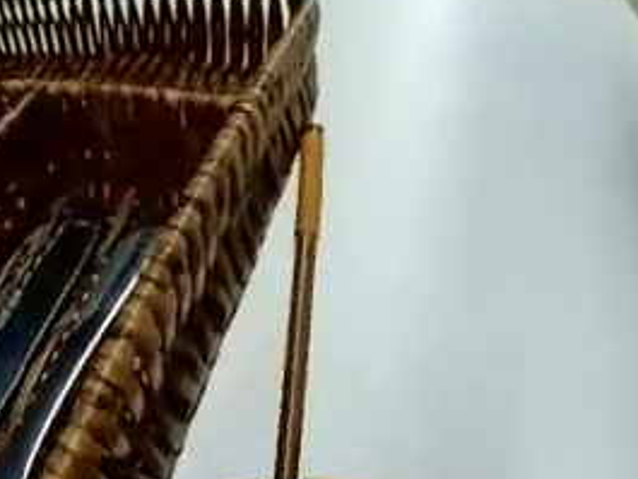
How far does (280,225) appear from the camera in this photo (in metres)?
0.179

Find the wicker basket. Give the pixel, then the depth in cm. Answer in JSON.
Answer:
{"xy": [241, 148], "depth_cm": 13.4}

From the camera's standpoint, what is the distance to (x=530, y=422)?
0.438 ft

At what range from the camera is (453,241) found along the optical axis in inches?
6.99

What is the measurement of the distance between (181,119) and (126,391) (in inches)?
3.58

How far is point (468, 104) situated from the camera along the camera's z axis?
239 millimetres

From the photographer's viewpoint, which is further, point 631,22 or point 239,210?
point 631,22

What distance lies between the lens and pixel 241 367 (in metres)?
0.142

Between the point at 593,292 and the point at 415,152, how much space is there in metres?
0.092

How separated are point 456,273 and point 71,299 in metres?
0.127

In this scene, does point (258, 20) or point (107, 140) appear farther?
point (258, 20)

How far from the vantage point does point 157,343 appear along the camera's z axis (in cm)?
10.0

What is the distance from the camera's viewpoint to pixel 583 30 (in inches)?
12.93

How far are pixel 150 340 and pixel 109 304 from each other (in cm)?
5.8

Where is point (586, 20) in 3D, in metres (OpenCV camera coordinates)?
(0.220, -0.178, 0.345)

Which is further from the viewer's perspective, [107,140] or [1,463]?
[107,140]

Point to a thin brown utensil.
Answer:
(297, 376)

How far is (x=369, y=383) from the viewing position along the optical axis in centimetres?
14.1

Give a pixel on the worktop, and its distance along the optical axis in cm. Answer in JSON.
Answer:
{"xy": [554, 280], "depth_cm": 16.8}

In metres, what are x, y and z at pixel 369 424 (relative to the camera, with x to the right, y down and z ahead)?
(0.015, 0.050, 0.132)
